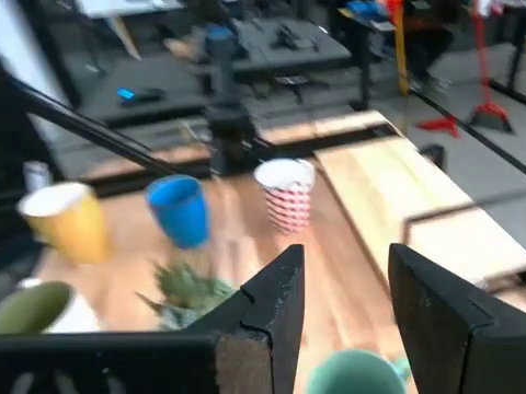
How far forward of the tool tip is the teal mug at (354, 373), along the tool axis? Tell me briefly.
Around 16.9cm forward.

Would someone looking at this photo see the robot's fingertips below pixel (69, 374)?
No.

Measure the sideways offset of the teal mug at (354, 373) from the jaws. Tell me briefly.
Roughly 2.6cm right for the teal mug at (354, 373).

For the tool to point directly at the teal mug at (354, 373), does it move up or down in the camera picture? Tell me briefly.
I'd say down.

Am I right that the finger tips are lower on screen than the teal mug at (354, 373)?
No.

